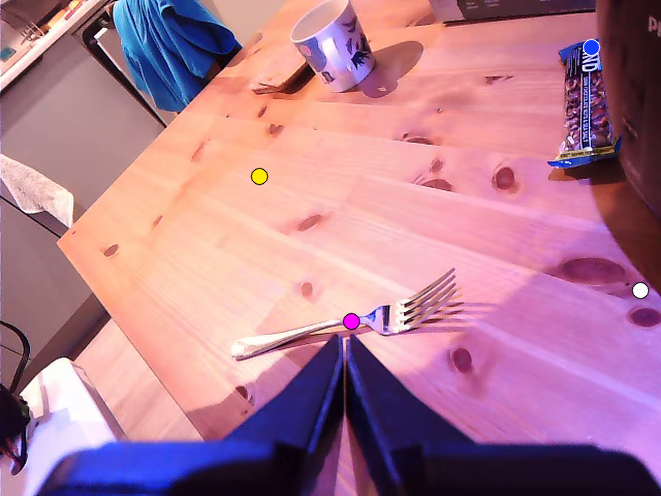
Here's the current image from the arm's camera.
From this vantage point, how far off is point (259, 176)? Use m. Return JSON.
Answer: {"answer_m": 0.588}
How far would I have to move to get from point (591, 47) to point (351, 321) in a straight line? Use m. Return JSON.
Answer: {"answer_m": 0.300}
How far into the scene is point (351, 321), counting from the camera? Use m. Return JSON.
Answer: {"answer_m": 0.367}
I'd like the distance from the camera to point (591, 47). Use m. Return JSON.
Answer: {"answer_m": 0.390}
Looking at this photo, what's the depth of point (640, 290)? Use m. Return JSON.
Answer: {"answer_m": 0.273}
